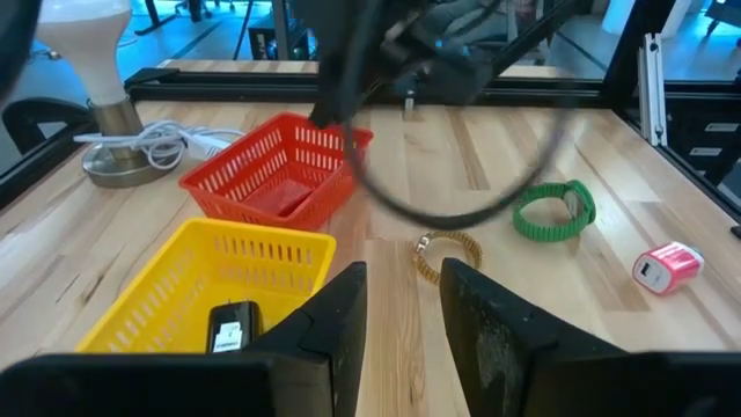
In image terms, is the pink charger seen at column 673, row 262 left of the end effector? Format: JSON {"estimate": false}
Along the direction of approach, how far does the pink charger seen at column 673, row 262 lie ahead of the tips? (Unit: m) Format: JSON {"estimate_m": 0.155}
